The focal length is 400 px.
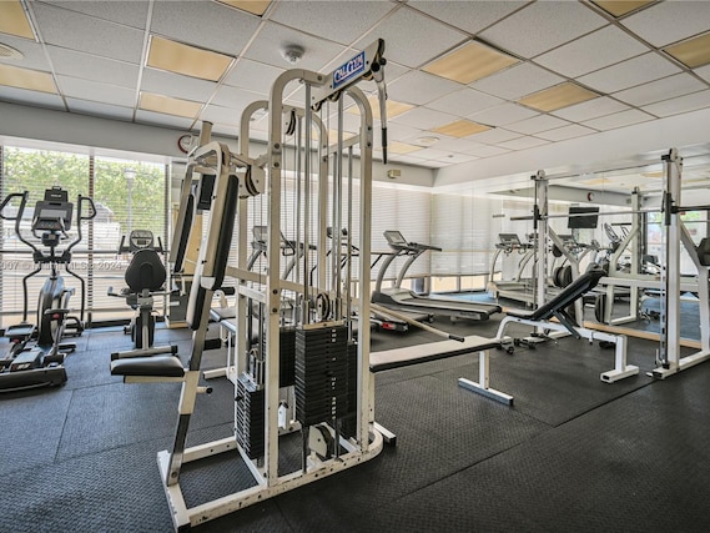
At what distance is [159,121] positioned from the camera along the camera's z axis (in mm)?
5024

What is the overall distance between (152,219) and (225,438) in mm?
4318

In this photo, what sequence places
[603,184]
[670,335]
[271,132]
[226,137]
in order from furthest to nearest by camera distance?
[603,184] → [226,137] → [670,335] → [271,132]

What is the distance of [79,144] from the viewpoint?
4.71m

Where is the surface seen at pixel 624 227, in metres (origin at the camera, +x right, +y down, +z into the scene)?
(4.64, -0.66, 6.86)

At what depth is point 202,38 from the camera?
3.01m

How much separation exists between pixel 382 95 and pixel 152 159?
4782mm

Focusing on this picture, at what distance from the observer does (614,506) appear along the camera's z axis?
1.84 metres

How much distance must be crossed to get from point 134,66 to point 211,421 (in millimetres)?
3006

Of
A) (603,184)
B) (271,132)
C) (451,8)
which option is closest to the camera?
(271,132)

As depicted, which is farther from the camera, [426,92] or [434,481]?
[426,92]

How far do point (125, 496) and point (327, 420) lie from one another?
39.1 inches

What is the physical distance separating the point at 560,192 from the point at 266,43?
695 centimetres

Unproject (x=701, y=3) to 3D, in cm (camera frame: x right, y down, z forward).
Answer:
(220, -167, 252)

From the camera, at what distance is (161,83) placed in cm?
383

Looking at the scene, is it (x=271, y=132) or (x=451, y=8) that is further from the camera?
(x=451, y=8)

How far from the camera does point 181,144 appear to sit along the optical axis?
5.35 m

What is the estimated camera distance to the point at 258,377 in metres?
2.09

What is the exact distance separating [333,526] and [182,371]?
0.93 m

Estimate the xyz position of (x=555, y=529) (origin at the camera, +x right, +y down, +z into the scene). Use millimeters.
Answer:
(846, 1108, 1682)

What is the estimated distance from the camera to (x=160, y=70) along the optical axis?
11.7 ft

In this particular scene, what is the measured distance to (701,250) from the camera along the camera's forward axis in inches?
162

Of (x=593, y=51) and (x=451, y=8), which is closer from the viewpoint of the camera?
(x=451, y=8)
